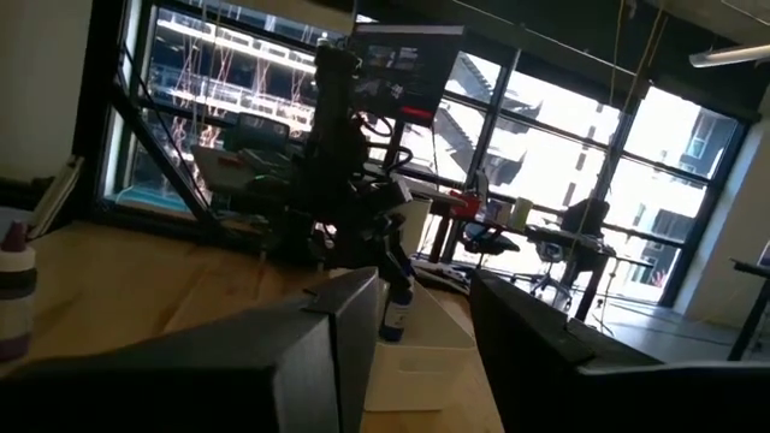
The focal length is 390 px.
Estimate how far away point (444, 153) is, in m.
3.80
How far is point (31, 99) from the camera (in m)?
2.29
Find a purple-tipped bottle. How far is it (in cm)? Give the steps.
Pixel: (17, 254)
Endpoints: (18, 221), (18, 356)
Span in pixels = 356 - 221 = 135 px
Physical span: about 12.0 cm
Depth = focal length * physical span / span in pixels = 390 * 12.0 / 135 = 34.7 cm
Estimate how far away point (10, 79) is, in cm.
231.3
